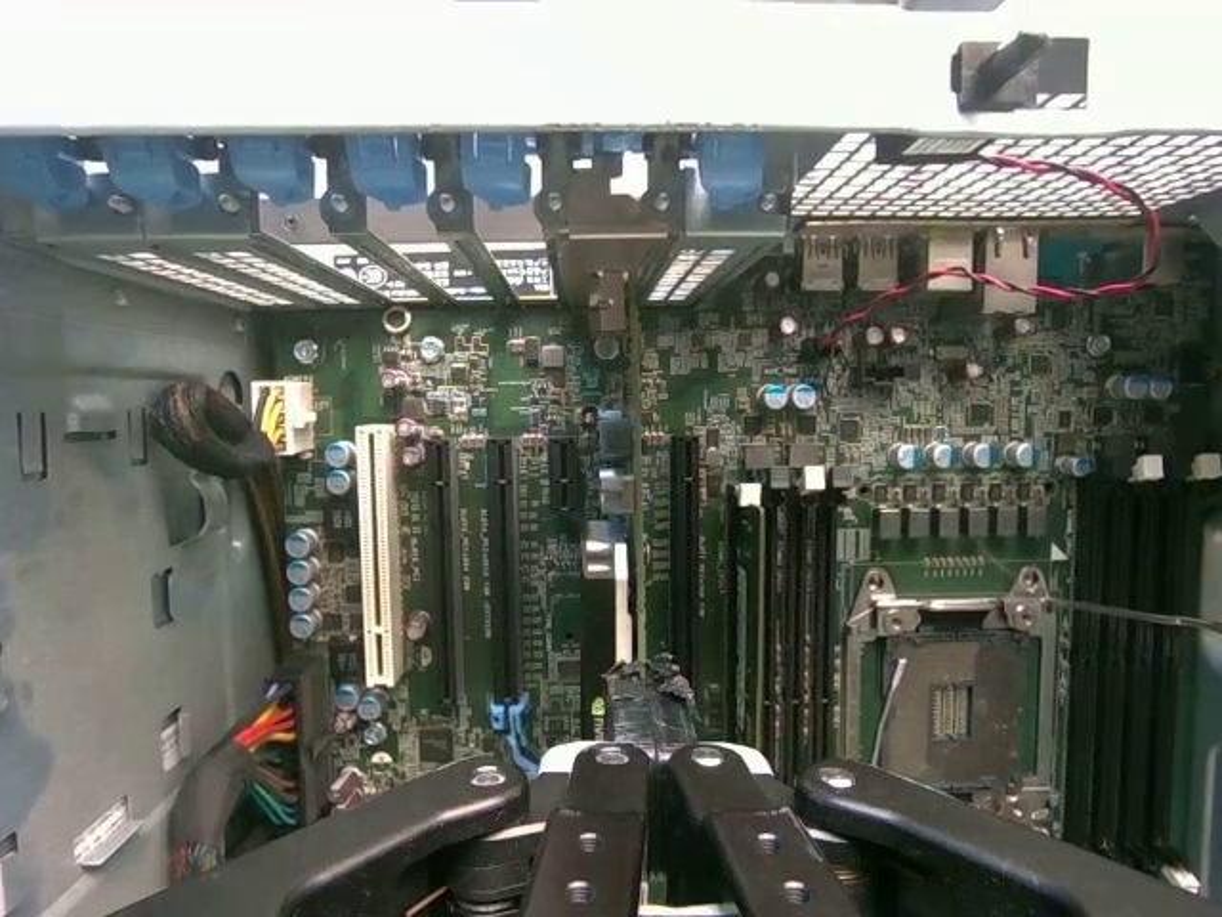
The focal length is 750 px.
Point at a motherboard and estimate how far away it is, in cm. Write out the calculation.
Location: (837, 520)
Endpoints: (290, 559), (1075, 541)
Apparent span = √((1075 − 290)² + (559 − 541)²) = 785 px
True span ≈ 27.3 cm
Distance = focal length × true span ÷ apparent span = 750 × 27.3 ÷ 785 = 26.1 cm
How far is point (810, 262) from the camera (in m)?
0.24
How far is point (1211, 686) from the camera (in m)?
0.27
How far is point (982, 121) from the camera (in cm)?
10.5
